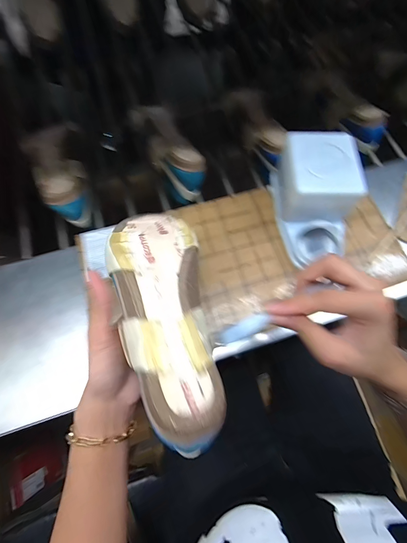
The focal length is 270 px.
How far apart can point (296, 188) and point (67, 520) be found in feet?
1.431

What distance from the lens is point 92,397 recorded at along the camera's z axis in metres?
0.265

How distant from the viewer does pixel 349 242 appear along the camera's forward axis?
440mm

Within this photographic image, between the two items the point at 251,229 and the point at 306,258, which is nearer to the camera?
the point at 306,258

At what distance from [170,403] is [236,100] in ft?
1.786

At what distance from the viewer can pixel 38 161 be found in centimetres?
48.5

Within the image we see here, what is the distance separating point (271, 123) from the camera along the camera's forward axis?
516 millimetres

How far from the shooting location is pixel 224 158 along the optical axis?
0.568 meters

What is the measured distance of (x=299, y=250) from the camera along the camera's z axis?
1.330ft

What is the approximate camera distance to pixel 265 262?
1.402ft

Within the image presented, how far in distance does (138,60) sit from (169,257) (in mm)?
757

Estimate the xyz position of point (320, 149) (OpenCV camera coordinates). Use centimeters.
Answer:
(16.4, -17.1, 37.1)

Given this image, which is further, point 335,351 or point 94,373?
point 94,373

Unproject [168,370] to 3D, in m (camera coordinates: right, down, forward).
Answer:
(-0.025, 0.075, 0.213)

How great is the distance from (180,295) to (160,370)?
0.067 meters

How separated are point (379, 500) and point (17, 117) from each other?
823 millimetres

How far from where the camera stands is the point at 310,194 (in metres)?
0.363

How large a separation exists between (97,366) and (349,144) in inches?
16.60

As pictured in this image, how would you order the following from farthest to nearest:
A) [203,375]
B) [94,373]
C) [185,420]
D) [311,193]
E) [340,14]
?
[340,14] → [311,193] → [94,373] → [203,375] → [185,420]

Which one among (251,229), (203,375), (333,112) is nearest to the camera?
(203,375)

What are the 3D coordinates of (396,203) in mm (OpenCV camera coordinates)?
(344, -122, 467)

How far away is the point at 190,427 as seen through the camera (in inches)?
7.54
